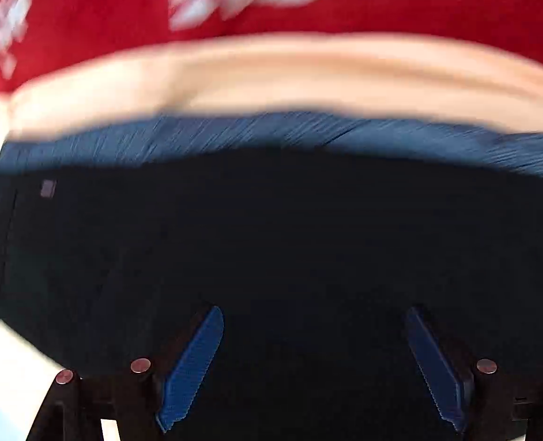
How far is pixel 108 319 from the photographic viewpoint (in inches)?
5.41

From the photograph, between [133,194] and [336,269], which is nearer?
[336,269]

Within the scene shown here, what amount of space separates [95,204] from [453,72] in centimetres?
22.8

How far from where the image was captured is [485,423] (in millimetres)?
41

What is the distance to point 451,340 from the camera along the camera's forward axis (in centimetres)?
7.3

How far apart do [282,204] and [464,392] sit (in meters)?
0.102

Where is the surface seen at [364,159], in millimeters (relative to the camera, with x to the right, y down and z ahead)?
(42, -29, 127)

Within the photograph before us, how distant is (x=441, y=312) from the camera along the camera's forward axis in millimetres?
98

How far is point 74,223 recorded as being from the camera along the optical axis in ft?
0.554

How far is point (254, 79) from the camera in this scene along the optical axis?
14.8cm

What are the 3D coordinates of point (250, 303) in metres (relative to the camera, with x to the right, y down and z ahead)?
(-0.009, 0.034, 0.118)

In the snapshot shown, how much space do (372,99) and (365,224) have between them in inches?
2.61

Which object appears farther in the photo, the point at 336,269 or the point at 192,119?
the point at 192,119

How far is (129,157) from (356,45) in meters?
0.147

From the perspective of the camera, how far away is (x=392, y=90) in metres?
0.127

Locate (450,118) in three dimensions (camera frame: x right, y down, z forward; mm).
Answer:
(88, -53, 119)

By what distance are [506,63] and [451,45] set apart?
0.036 m

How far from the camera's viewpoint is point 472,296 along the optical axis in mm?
95

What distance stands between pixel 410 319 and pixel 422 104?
104 millimetres

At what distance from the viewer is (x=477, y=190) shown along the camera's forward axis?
10.8 centimetres

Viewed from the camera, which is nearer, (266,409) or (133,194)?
(266,409)
